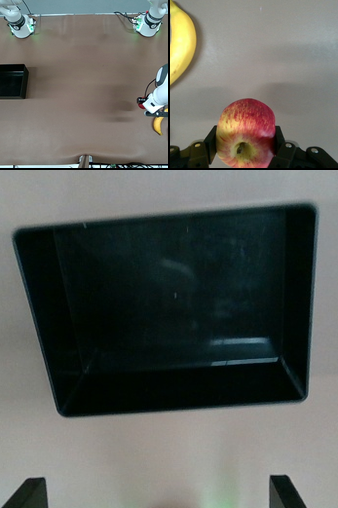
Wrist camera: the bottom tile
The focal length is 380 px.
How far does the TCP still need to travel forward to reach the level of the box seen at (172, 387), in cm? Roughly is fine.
The approach depth from the fingertips to the box seen at (172, 387) is about 36cm.

